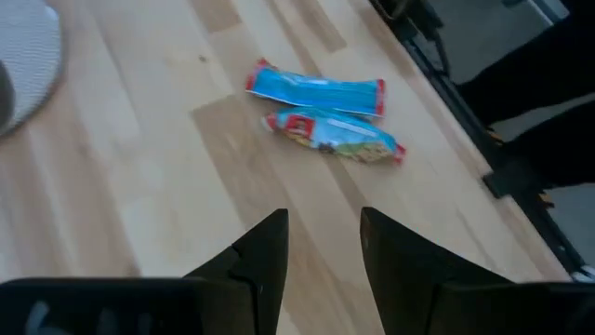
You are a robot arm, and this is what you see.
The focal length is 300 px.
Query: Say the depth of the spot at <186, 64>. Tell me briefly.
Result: 11.9 in.
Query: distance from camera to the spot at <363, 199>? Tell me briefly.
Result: Approximately 10.9 in.
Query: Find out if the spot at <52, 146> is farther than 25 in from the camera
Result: no
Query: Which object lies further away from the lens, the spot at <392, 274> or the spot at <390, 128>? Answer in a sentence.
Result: The spot at <390, 128> sits farther back.
